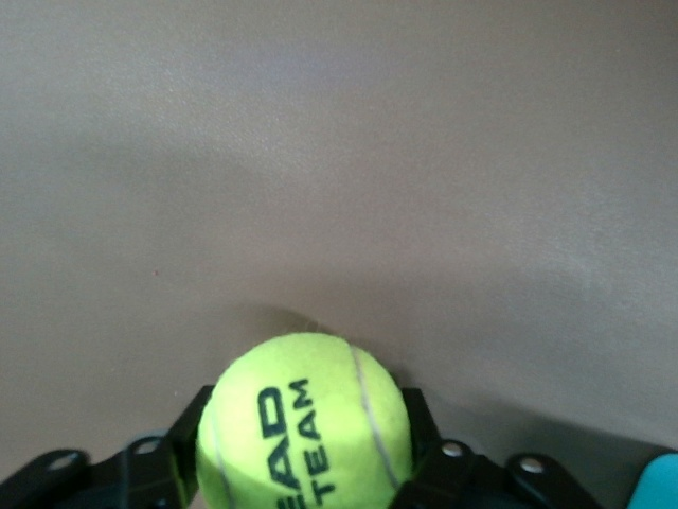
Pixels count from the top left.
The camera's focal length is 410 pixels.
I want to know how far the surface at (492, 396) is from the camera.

approximately 6.1 inches

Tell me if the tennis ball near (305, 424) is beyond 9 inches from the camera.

nope

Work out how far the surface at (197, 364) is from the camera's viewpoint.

approximately 6.2 inches

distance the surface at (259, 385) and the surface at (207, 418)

approximately 0.7 inches

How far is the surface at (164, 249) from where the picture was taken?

approximately 6.0 inches

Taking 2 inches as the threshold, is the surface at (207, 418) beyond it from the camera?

yep

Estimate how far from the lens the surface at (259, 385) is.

approximately 4.6 inches

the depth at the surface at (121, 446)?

approximately 6.3 inches

